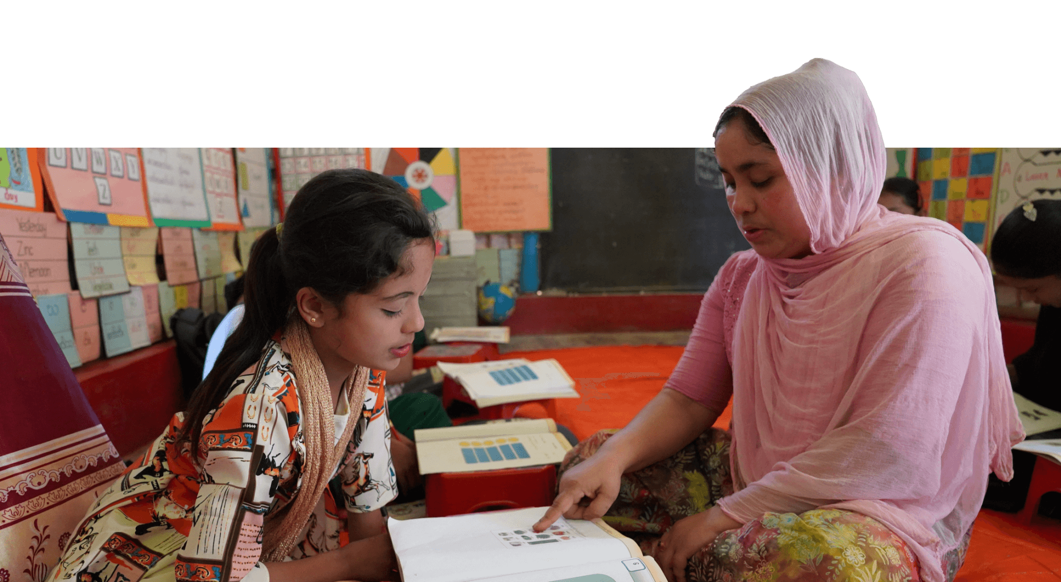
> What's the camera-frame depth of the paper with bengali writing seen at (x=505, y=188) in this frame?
301.6 centimeters
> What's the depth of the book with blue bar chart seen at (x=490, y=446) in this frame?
126.5 centimeters
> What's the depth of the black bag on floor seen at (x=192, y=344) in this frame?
182.4 centimeters
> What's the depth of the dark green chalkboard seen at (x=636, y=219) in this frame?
308.1 centimeters
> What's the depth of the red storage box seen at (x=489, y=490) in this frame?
115.8 centimeters
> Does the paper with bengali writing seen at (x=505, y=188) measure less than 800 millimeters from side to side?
yes
